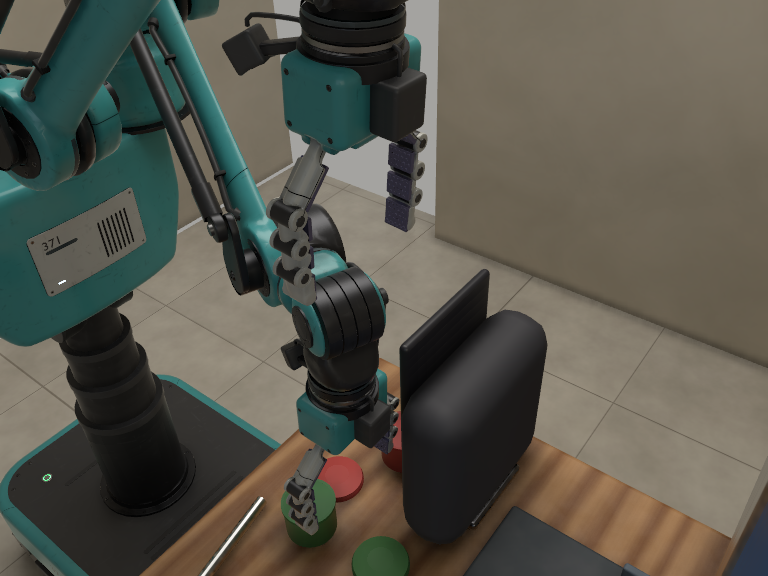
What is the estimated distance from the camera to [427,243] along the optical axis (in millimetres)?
2592

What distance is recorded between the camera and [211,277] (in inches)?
97.28

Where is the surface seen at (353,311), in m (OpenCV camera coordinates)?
(-0.025, 0.019, 0.591)

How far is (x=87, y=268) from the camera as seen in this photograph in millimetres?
1079

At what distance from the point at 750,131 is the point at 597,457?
2.914ft

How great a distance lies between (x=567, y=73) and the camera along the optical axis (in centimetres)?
196.8

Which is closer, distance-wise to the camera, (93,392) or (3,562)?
(93,392)

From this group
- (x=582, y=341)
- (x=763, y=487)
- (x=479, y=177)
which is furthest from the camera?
(x=479, y=177)

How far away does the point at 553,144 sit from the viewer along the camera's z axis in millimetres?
2111

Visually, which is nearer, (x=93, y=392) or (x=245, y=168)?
(x=245, y=168)

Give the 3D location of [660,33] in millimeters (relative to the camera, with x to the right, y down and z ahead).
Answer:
(678, -625, 1762)

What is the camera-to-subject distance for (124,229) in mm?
1109

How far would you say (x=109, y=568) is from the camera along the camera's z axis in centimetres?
136.5

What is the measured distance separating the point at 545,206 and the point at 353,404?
1712 mm

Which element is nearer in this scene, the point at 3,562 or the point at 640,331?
the point at 3,562

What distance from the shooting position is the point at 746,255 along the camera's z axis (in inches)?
75.60

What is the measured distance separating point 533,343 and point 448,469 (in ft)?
0.558

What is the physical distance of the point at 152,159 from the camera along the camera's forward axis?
1125 millimetres

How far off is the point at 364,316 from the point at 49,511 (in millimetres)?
1181

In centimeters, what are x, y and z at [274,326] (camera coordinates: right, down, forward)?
(-34.5, 12.1, 226.1)

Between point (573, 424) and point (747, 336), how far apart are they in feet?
1.933

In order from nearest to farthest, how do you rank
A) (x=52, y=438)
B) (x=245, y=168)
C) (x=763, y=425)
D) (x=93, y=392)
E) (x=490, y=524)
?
(x=245, y=168)
(x=490, y=524)
(x=93, y=392)
(x=52, y=438)
(x=763, y=425)

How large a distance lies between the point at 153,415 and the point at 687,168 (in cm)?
146.0
